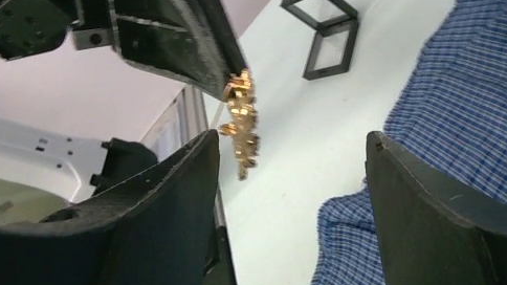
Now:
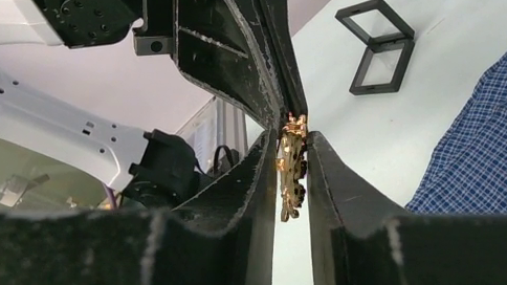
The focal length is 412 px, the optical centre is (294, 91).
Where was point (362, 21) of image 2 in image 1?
[308, 7]
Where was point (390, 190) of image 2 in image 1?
[347, 166]
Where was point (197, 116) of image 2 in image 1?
[159, 121]
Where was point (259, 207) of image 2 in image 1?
on the gripper
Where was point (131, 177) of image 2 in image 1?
[93, 188]
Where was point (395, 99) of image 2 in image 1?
[346, 79]
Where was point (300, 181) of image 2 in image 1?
moved
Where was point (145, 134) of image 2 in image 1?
[102, 144]
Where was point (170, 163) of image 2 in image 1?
[132, 170]
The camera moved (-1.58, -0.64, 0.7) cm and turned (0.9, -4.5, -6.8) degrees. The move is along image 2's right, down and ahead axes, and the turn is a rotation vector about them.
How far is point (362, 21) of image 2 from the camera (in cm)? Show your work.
Same point in image 1: (308, 7)
Lens distortion: small
With the camera's turn undone = (308, 7) rotated by (-0.9, 4.5, 6.8) degrees = (350, 17)
Disparity in x = 350 - 362 = -12 px
Pixels from centre = 350 - 294 = 56 px
Depth = (focal length * move right - pixels from centre * move ahead) / disparity = (412 * (-1.58) - 56 * 0.7) / (-12) = (-650.96 - 39.2) / (-12) = -690.16 / (-12) = 57.5 cm
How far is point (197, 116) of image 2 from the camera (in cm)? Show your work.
Same point in image 1: (159, 121)
Lens distortion: small
With the camera's turn undone = (159, 121) rotated by (-0.9, 4.5, 6.8) degrees = (191, 113)
Disparity in x = 191 - 197 = -6 px, too small to triangulate
Depth: about 84.6 cm
